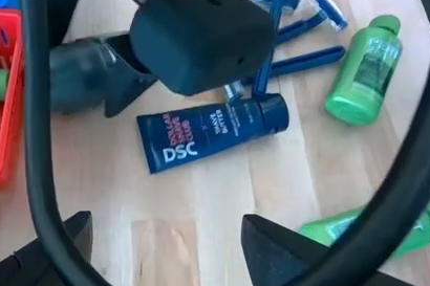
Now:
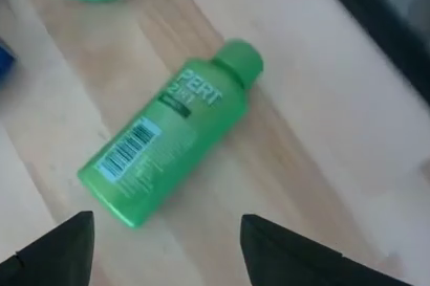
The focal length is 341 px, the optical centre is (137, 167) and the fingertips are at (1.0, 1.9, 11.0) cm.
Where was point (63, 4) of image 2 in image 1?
[316, 109]
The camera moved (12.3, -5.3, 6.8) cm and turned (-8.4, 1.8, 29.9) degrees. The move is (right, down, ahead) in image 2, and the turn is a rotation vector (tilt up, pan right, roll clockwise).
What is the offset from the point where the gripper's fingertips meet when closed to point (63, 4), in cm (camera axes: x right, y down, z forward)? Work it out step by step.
Same point in image 1: (316, 109)
Lens distortion: small
With the camera's turn undone = (316, 109) rotated by (8.4, -1.8, -29.9) degrees = (245, -24)
Disparity in x = 245 − 63 = 182 px
Pixels from centre = 245 − 137 = 108 px
Depth = (focal length × move right − pixels from centre × move ahead) / disparity = (341 × 12.3 − 108 × 6.8) / 182 = (4194.3 − 734.4) / 182 = 3459.9 / 182 = 19.0 cm
Right of the camera = (x − centre x) × depth / focal length = (63 − 137) × 19.0 / 341 = -4.1 cm
Down from the camera = (y − centre y) × depth / focal length = (4 − 167) × 19.0 / 341 = -9.1 cm
From the fingertips = (right, down, depth) − fingertips = (-4.1, -9.1, 19.0) − (1.0, 1.9, 11.0) = (-5.1, -11.0, 8.0) cm
Between the fingers? no
